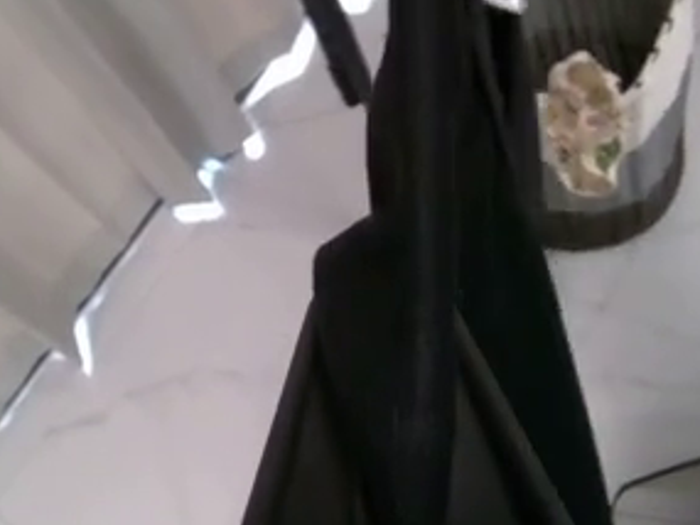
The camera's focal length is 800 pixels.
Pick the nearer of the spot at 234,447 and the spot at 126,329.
the spot at 234,447
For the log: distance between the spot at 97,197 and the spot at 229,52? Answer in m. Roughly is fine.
approx. 0.4 m
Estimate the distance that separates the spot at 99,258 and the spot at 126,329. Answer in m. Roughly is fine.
approx. 0.2 m
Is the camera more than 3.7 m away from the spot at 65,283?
no
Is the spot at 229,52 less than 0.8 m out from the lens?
no
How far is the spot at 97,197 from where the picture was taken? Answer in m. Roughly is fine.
approx. 1.6 m
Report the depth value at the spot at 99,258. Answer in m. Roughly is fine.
approx. 1.6 m
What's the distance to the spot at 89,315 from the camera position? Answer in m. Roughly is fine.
approx. 1.6 m
